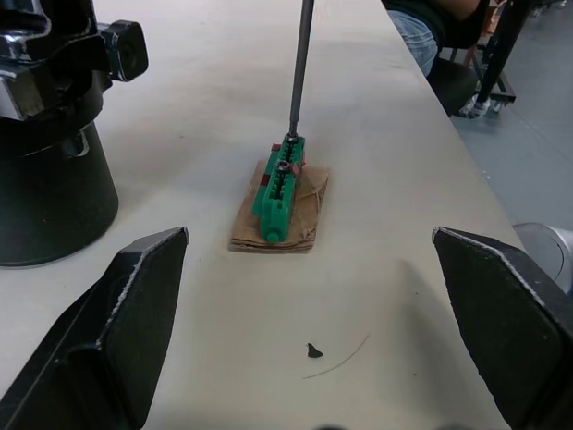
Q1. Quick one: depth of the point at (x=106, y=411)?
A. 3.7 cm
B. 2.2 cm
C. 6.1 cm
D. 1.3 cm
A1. C

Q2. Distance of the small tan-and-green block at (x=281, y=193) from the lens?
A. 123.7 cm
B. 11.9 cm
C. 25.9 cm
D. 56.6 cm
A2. B

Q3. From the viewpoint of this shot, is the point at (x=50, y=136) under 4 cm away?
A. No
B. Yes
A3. A

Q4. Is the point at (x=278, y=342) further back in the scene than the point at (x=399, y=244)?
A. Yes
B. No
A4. B

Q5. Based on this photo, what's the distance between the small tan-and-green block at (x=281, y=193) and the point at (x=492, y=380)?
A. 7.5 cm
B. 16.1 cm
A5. A

